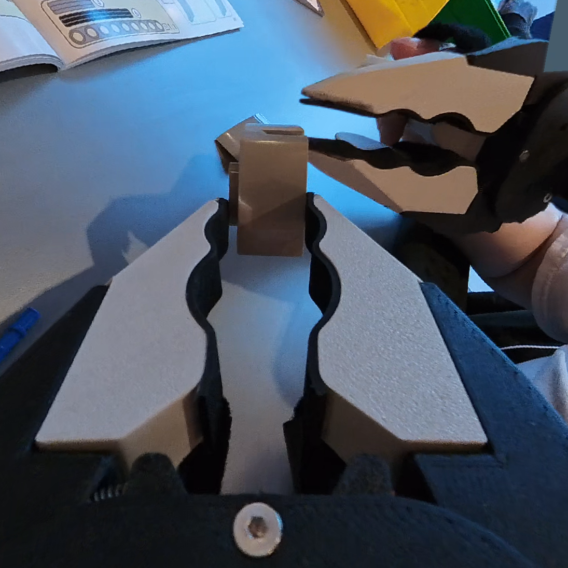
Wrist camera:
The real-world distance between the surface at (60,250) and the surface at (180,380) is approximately 0.112 metres.
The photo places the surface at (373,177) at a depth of 0.168 metres.
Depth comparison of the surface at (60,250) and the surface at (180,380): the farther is the surface at (60,250).
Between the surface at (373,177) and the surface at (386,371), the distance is 0.111 metres.
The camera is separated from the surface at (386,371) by 0.077 metres.
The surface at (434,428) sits 0.069 metres from the camera.
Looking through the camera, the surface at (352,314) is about 0.088 metres away.
